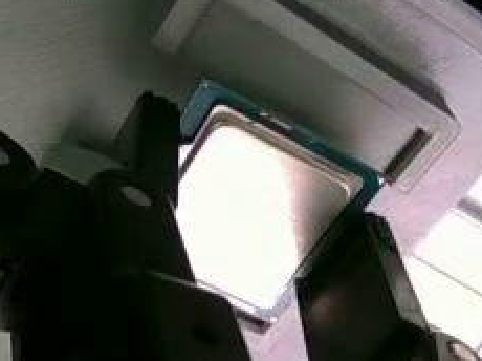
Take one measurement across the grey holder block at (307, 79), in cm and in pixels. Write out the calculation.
True size ≈ 1.8 cm
Edge pixels: (285, 115), (338, 30)
Size in the image = √((338 - 285)² + (115 - 30)²) = 100 px
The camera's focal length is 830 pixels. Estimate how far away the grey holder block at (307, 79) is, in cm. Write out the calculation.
Depth = focal length · true size / size in the image = 830 · 1.8 / 100 = 14.9 cm
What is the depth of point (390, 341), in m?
0.128
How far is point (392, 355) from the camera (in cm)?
12.7
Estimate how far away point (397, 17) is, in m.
0.155
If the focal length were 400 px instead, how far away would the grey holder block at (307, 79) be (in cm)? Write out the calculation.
Depth = focal length · true size / size in the image = 400 · 1.8 / 100 = 7.2 cm
